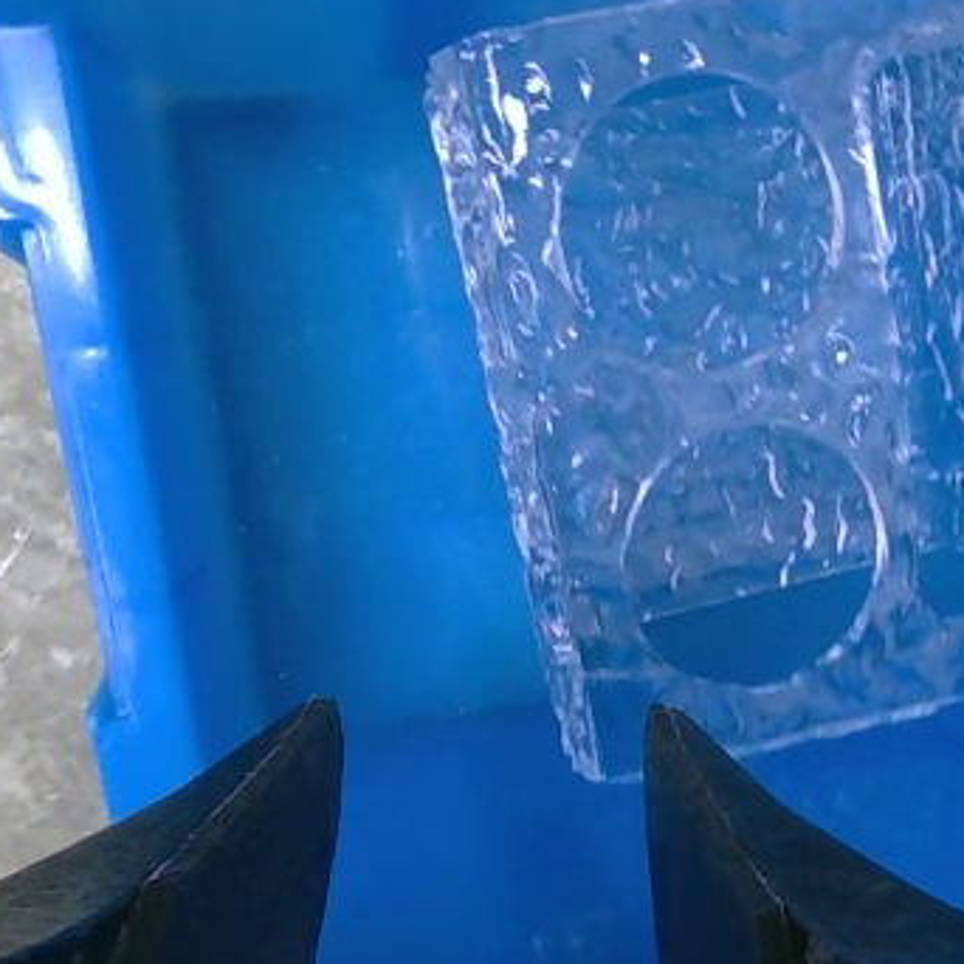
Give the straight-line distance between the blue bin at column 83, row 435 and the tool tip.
about 2.9 inches
